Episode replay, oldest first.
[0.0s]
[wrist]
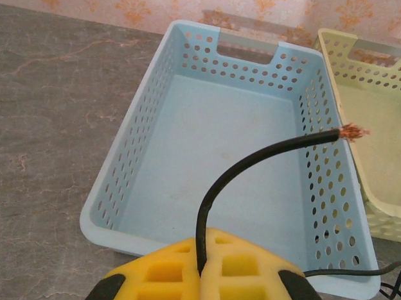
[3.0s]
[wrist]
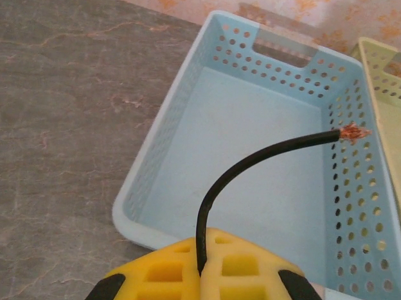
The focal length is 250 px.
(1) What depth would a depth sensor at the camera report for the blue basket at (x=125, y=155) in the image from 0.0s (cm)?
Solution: 22.8 cm.
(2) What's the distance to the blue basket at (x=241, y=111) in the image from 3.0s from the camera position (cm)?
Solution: 34.2 cm.
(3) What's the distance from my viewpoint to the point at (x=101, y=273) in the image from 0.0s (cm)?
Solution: 22.3 cm.
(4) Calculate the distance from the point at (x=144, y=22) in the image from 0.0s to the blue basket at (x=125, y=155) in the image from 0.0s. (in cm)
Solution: 31.6 cm.
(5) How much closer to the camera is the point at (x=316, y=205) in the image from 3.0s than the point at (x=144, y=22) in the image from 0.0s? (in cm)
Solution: 15.5 cm.
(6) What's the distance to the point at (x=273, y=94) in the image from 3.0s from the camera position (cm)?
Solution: 37.4 cm.
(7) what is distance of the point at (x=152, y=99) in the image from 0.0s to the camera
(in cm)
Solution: 28.7 cm.
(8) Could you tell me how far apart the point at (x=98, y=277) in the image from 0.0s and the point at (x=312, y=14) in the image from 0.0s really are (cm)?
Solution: 46.7 cm.
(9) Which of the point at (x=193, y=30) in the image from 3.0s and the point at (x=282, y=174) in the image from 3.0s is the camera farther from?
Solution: The point at (x=193, y=30) in the image from 3.0s.
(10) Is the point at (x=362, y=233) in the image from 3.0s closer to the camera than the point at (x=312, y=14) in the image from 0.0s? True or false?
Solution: True.
